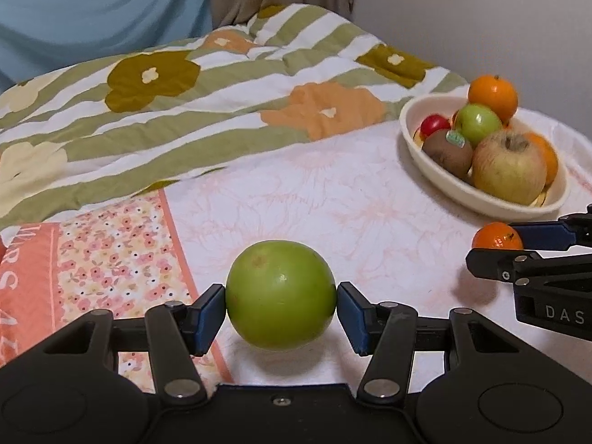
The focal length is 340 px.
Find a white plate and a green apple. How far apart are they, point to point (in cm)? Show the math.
White plate: pixel (445, 104), depth ≈ 35.6 cm
Green apple: pixel (279, 287), depth ≈ 13.2 cm
Gap in the image plane ≈ 25.2 cm
Depth gap = 35.6 − 13.2 = 22.4 cm
Distance = √(gap in the image plane² + depth gap²) = √(25.2² + 22.4²) = 33.7 cm
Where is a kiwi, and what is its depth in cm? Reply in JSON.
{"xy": [445, 145], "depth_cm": 26.8}
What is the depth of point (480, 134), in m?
0.28
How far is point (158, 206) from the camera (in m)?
0.28
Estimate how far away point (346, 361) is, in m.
0.19
